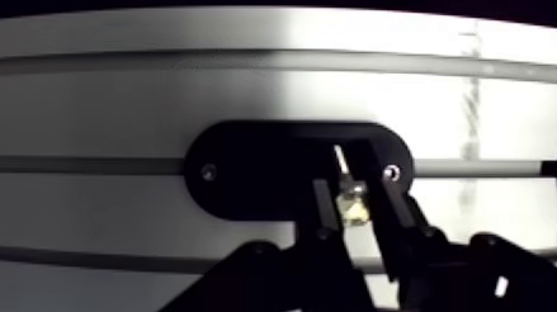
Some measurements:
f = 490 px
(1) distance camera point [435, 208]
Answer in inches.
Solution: 9.1 inches
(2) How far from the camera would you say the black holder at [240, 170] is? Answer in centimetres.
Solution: 21.5 centimetres
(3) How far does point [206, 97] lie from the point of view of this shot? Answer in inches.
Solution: 8.6 inches
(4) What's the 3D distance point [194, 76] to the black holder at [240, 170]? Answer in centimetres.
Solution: 4.7 centimetres
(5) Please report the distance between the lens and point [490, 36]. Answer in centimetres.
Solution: 21.6 centimetres
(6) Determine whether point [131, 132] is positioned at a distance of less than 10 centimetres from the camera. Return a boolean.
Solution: false
